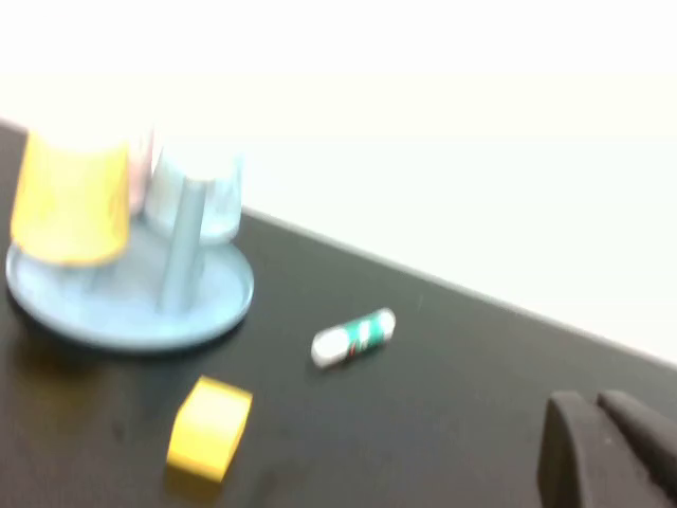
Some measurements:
Let me check the distance from pixel <668, 306> to the stand near <213, 308>.
Options: 78.1cm | 145.9cm | 41.8cm
Answer: 41.8cm
What distance is the yellow cup near <69, 199> from the camera at?
Options: 38.6cm | 82.8cm | 18.0cm
Answer: 38.6cm
distance pixel <436, 162> and the yellow cup near <69, 199>
Options: 33.2cm | 23.3cm
Answer: 33.2cm
Estimate the distance between the camera and pixel <327, 467>.
Options: 38.4cm | 18.2cm
Answer: 38.4cm
Depth order question: does pixel <436, 162> come after pixel <605, 472> going away from the camera?
Options: Yes | No
Answer: Yes
